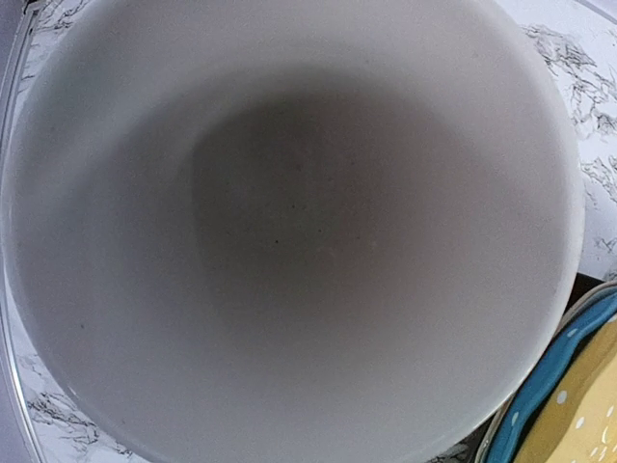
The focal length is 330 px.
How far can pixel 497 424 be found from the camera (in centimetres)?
13.9

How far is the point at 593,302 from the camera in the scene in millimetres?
137

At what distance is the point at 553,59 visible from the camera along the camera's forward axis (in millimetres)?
168

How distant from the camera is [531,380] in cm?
13.4

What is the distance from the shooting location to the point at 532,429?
0.12 metres

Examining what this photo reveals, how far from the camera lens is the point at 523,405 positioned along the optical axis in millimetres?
127

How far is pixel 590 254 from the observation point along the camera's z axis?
178mm

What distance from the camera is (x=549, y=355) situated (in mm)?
134

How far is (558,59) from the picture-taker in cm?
16.8
